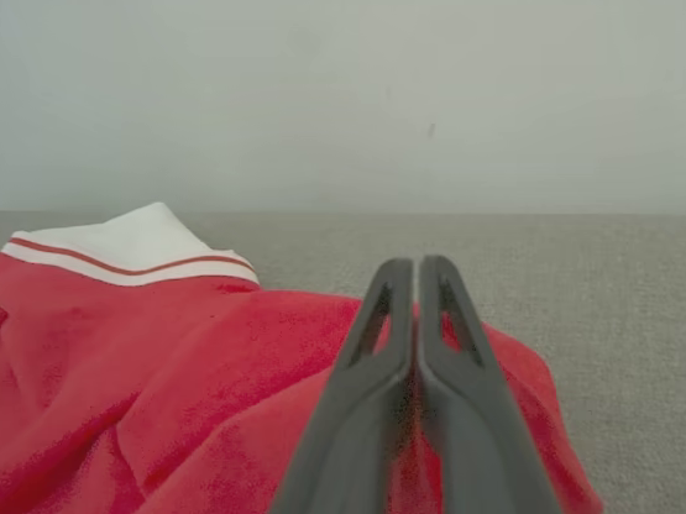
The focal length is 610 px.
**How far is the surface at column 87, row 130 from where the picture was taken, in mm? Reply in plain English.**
The estimated depth of the surface at column 87, row 130 from the camera is 636 millimeters.

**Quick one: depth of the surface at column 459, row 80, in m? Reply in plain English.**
Looking through the camera, the surface at column 459, row 80 is about 0.467 meters away.

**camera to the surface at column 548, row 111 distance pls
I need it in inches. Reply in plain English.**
The surface at column 548, row 111 appears at a camera distance of 17.8 inches.

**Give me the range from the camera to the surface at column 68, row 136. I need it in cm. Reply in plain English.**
The surface at column 68, row 136 is at a depth of 65.1 centimeters.

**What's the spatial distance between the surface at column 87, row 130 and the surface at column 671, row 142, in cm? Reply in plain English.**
The surface at column 87, row 130 and the surface at column 671, row 142 sit about 54.0 centimeters from each other.

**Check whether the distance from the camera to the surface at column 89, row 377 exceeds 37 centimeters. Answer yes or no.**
no

